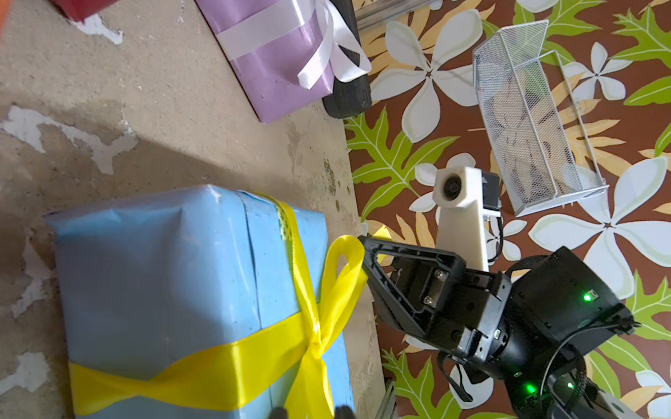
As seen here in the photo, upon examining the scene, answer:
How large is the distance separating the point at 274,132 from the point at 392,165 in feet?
1.367

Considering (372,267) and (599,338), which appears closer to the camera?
(372,267)

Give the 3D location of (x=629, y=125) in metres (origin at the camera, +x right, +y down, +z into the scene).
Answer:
(0.499, -0.131, 0.612)

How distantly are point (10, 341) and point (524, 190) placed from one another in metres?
0.678

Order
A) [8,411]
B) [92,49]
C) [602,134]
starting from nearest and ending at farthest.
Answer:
[8,411] < [92,49] < [602,134]

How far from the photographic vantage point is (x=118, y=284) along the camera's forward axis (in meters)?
0.111

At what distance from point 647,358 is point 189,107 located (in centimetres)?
75.8

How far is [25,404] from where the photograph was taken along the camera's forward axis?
0.109 metres

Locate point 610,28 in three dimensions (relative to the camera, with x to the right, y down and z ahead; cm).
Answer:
(48.1, -29.5, 64.2)

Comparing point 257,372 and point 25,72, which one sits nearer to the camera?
point 257,372

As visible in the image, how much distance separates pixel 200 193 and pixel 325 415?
9.9cm

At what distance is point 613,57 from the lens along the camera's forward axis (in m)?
0.633

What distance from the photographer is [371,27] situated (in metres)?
0.787

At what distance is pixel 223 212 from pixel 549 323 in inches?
11.34

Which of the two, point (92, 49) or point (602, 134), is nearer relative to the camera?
point (92, 49)

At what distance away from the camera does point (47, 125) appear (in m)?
0.140

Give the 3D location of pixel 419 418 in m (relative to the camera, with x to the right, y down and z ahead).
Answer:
(0.170, 0.402, 0.660)

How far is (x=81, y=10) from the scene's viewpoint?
0.154 meters

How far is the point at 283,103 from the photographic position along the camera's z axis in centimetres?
31.8

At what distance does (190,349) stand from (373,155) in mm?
680

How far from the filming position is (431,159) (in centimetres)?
71.3

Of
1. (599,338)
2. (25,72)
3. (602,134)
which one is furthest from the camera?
(602,134)

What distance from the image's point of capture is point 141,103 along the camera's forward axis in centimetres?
19.4
